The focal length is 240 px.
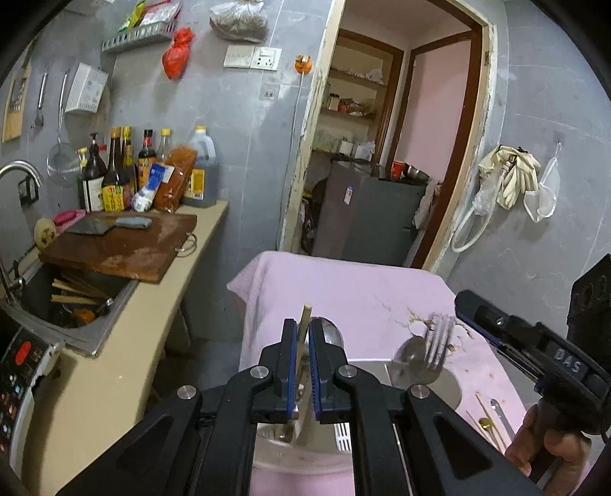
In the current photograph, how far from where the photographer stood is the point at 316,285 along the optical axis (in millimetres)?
442

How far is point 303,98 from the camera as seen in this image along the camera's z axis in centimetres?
60.1

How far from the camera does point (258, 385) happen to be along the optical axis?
0.072 m

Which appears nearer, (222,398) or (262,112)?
(222,398)

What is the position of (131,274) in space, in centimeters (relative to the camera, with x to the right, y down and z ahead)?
(-29.4, 1.5, 32.9)

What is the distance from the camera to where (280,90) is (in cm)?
57.7

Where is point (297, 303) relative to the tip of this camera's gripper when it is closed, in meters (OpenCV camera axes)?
(-0.007, 0.029, 0.264)

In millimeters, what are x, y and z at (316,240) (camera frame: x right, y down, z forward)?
(112, -194, 1769)

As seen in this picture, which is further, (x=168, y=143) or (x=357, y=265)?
(x=168, y=143)

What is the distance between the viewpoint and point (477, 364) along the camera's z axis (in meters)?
0.325

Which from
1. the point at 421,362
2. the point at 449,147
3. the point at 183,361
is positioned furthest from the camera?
the point at 449,147

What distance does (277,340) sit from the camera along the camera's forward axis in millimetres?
322

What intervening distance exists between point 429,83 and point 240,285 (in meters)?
1.824

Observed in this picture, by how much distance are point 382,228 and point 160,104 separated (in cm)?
123.7

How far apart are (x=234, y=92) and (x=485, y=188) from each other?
968mm

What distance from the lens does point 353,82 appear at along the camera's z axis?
158.3 cm

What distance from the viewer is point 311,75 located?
0.558m

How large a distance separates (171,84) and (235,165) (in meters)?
0.383

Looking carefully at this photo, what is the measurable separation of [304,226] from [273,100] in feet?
4.143

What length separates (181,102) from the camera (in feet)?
1.776

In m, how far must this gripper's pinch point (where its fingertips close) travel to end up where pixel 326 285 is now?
0.323

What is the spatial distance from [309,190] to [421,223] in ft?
3.270

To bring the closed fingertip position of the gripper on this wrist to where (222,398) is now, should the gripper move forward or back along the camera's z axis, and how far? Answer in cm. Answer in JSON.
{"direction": "back", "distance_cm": 6.6}

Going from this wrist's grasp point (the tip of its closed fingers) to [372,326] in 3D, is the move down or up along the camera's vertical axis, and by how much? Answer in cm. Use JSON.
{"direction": "down", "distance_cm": 7.0}

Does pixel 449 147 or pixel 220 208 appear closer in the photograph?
pixel 220 208

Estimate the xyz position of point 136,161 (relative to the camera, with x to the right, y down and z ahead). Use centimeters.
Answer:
(-54.2, -34.3, 57.7)

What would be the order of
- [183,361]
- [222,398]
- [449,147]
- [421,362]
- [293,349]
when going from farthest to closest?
[449,147] → [183,361] → [421,362] → [293,349] → [222,398]
